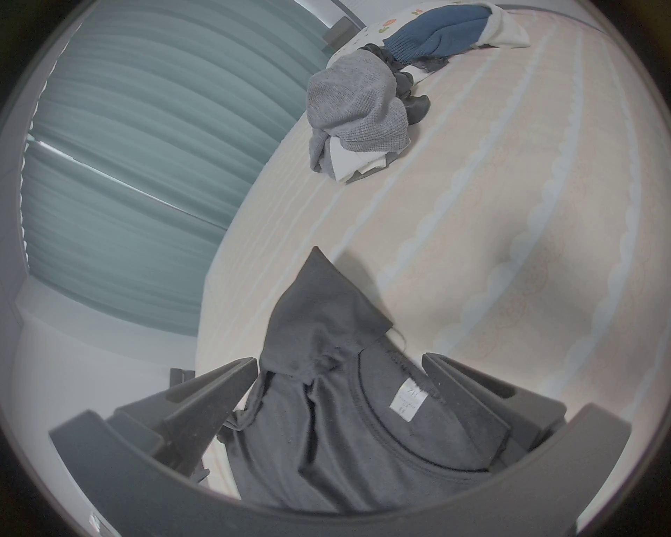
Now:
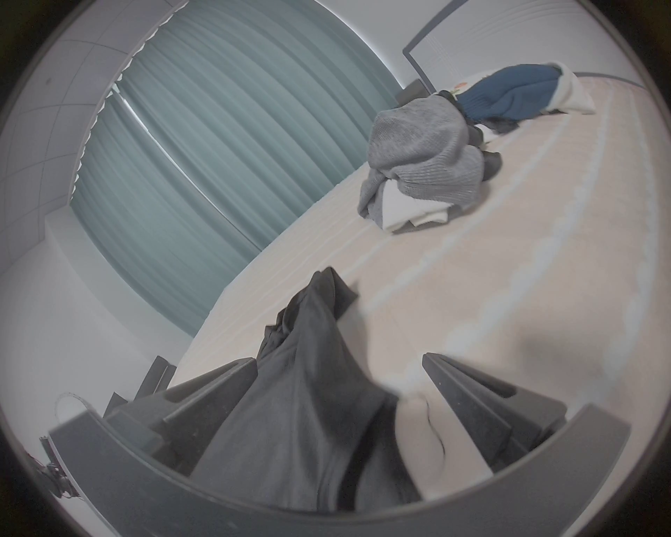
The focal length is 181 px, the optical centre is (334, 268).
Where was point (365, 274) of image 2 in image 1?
[331, 223]
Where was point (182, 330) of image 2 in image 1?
[181, 334]
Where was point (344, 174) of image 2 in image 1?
[286, 127]
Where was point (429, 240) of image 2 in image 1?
[375, 184]
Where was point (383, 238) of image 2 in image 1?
[339, 189]
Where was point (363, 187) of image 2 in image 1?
[311, 145]
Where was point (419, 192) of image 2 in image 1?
[359, 147]
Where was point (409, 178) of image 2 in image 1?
[348, 138]
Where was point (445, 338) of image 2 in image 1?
[395, 252]
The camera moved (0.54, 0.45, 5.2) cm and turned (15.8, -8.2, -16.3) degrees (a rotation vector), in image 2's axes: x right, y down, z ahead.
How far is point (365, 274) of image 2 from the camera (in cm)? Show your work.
Same point in image 1: (331, 223)
Lens distortion: small
With the camera's turn undone = (331, 223) rotated by (-15.8, 8.2, 16.3) degrees = (362, 278)
Shift in y = 278 - 274 = 4 px, too small to triangulate
Depth ~ 20.4 cm
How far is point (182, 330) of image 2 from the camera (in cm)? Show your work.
Same point in image 1: (181, 334)
Lens distortion: too large to triangulate
Depth ~ 184.0 cm
